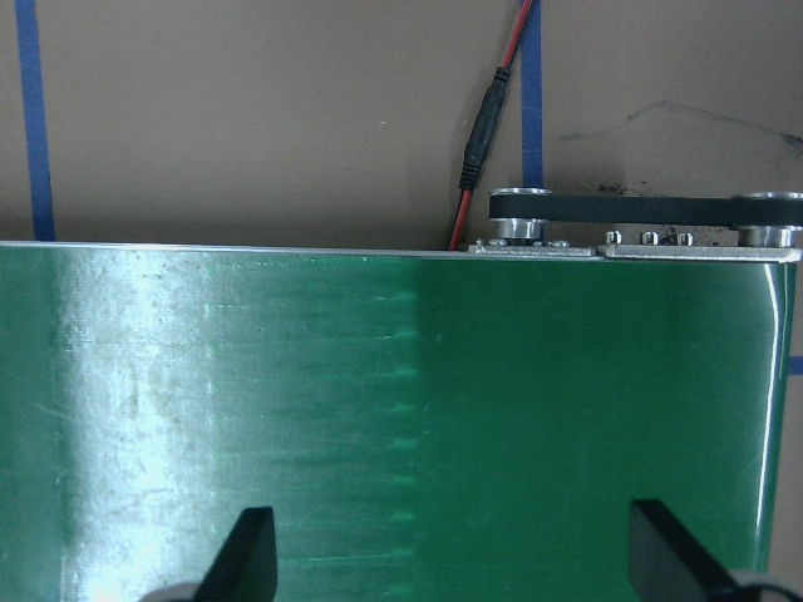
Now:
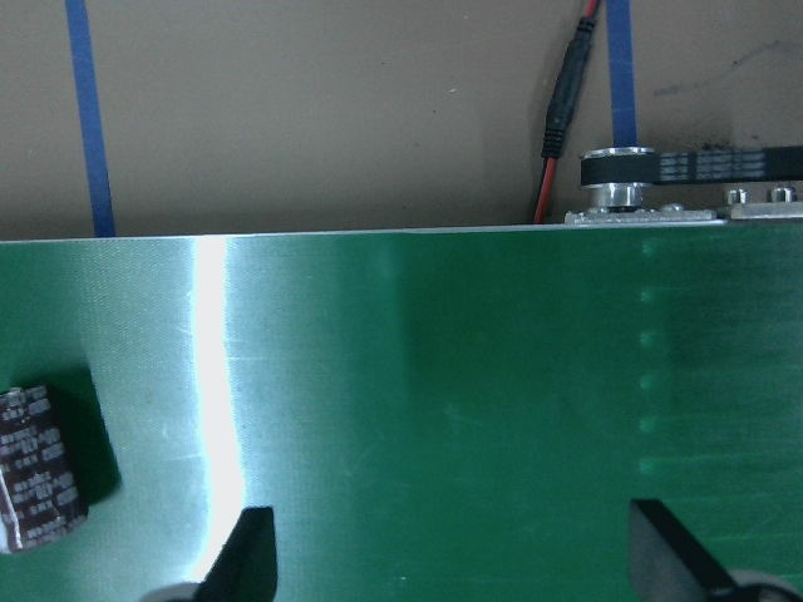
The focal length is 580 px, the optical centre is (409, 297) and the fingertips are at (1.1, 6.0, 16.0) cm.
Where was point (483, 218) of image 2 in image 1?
[405, 240]
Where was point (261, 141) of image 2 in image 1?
[201, 156]
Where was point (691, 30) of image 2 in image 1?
[593, 86]
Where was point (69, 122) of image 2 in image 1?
[14, 125]
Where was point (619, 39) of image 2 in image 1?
[531, 89]
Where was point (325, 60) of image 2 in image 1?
[265, 86]
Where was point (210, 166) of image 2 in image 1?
[150, 176]
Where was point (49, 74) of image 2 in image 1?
out of view
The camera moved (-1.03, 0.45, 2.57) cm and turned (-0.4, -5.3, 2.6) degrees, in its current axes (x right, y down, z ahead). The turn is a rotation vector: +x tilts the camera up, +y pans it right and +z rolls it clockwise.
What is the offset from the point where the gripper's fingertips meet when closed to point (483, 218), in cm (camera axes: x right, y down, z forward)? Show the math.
In image 1: (405, 240)
Lens distortion: small
With the camera's turn undone = (405, 240) rotated by (0.4, 5.3, -2.6) degrees = (456, 235)
Parallax in x = 456 - 483 = -27 px
Pixels from centre = 456 - 409 = 47 px
Depth = (focal length * move right - pixels from centre * move ahead) / parallax = (580 * (-1.03) - 47 * 2.57) / (-27) = (-597.4 - 120.79) / (-27) = -718.19 / (-27) = 26.6 cm
Right of the camera = (x - centre x) * depth / focal length = (483 - 409) * 26.6 / 580 = 3.4 cm
Down from the camera = (y - centre y) * depth / focal length = (218 - 297) * 26.6 / 580 = -3.6 cm
Offset = (right, down, depth) - fingertips = (3.4, -3.6, 26.6) - (1.1, 6.0, 16.0) = (2.3, -9.6, 10.6) cm
Between the fingers? no
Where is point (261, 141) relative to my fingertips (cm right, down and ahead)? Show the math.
In image 1: (201, 156)
Lens distortion: small
With the camera's turn undone = (201, 156) rotated by (0.4, 5.3, -2.6) degrees = (253, 164)
Parallax in y = 164 - 141 = 23 px
Pixels from centre = 164 - 297 = -133 px
Depth = (focal length * move down - pixels from centre * move ahead) / parallax = (580 * 0.45 - (-133) * 2.57) / 23 = (261 - (-341.81)) / 23 = 602.81 / 23 = 26.2 cm
Right of the camera = (x - centre x) * depth / focal length = (261 - 409) * 26.2 / 580 = -6.7 cm
Down from the camera = (y - centre y) * depth / focal length = (141 - 297) * 26.2 / 580 = -7.0 cm
Offset = (right, down, depth) - fingertips = (-6.7, -7.0, 26.2) - (1.1, 6.0, 16.0) = (-7.8, -13.0, 10.2) cm
Between the fingers? no
